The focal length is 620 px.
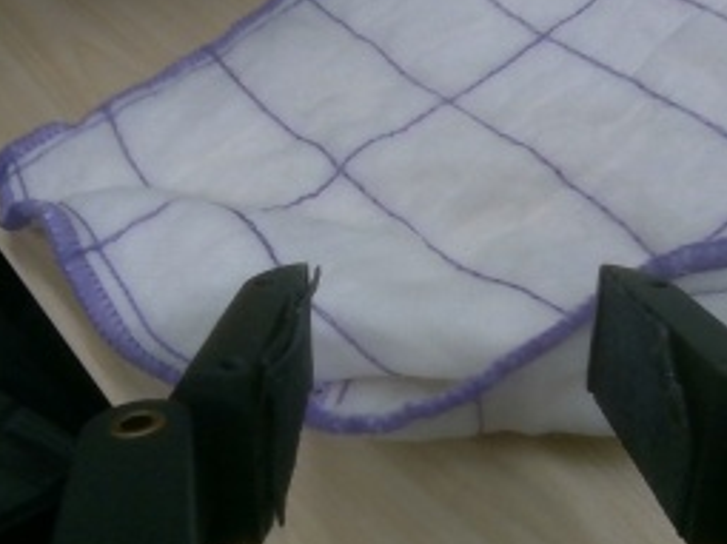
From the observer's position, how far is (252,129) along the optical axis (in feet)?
0.689

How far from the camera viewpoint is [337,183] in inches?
7.66

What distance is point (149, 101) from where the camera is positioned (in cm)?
22.3

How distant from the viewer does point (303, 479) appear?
155 mm

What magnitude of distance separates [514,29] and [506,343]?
0.118 m

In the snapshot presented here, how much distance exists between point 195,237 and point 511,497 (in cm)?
10.7

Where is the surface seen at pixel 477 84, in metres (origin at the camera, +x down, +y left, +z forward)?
(-0.063, -0.038, 0.205)

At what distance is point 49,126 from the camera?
8.79 inches

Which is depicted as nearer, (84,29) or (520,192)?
(520,192)

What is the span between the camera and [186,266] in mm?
169

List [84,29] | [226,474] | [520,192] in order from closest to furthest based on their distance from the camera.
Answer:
[226,474]
[520,192]
[84,29]

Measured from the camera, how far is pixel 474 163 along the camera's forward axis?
0.190m

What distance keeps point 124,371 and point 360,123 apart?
0.105 m

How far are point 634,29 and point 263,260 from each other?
149 millimetres

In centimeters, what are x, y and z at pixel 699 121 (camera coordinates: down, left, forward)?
(-4.7, -10.4, 18.5)

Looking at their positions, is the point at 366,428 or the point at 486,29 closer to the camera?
the point at 366,428

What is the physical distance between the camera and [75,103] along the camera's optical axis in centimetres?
22.8

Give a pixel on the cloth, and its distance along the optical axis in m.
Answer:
(463, 212), 0.183 m
